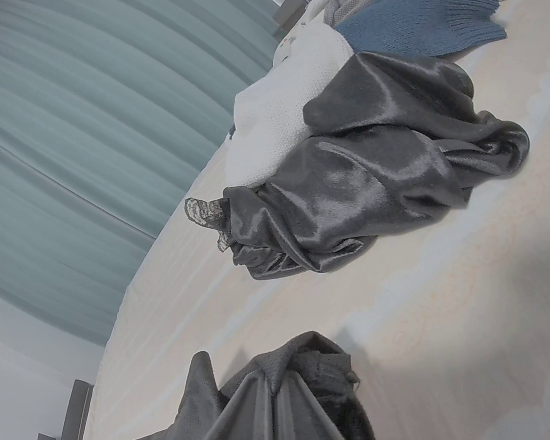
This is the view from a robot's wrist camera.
Camera distance of the spot at pixel (x=102, y=243)? (Unit: m) Round it. Tell me briefly. Answer: 1.4 m or so.
Check: the spot at pixel (x=350, y=224) nearer than 0.26 m to camera? Answer: Yes.
How far from the camera would you say the spot at pixel (x=339, y=303) is? (Unit: m) Round it. Tell me briefly. Answer: Looks like 0.1 m.
